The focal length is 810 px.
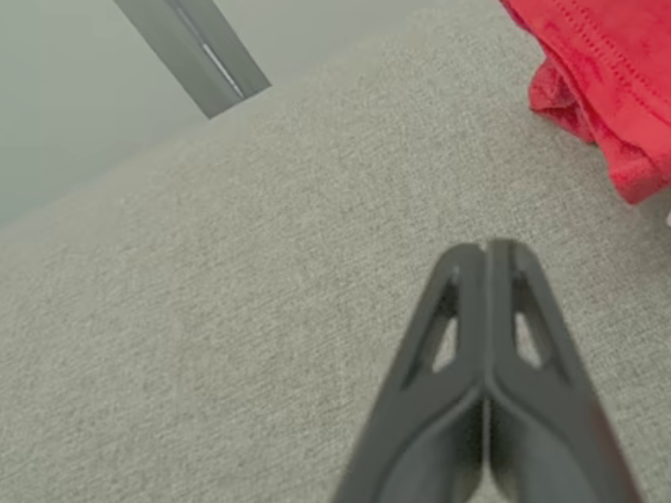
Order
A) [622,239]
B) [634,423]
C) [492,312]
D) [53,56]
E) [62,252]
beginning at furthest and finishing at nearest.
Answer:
[53,56], [62,252], [622,239], [634,423], [492,312]

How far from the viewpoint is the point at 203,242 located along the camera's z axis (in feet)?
1.183

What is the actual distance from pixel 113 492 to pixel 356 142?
168mm

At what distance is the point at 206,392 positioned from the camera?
0.935 feet

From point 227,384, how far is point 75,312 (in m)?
0.121

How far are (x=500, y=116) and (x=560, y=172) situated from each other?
0.052m

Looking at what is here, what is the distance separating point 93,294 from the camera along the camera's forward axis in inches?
14.82

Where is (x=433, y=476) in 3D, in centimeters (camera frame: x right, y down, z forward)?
(0.9, 2.0, 7.3)

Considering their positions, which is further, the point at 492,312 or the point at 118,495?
the point at 118,495

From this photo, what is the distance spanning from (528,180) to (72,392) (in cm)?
19.0

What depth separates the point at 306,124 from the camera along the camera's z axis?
0.399 meters

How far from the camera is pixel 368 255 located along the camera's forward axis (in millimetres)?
292

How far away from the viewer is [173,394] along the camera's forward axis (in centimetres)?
29.3

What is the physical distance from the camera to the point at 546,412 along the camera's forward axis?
2.94 inches

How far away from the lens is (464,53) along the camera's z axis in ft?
1.209

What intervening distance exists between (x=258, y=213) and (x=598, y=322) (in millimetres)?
175

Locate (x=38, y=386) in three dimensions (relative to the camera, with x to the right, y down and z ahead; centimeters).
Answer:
(-11.6, 5.3, 34.4)

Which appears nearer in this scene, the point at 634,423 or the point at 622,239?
the point at 634,423

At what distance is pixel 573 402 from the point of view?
7.6 cm

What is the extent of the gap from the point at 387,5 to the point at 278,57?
120mm

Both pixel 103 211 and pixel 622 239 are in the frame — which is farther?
pixel 103 211

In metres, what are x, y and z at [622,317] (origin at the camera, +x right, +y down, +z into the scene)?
(0.080, 0.019, 0.215)

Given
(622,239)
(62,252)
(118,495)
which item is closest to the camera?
(622,239)
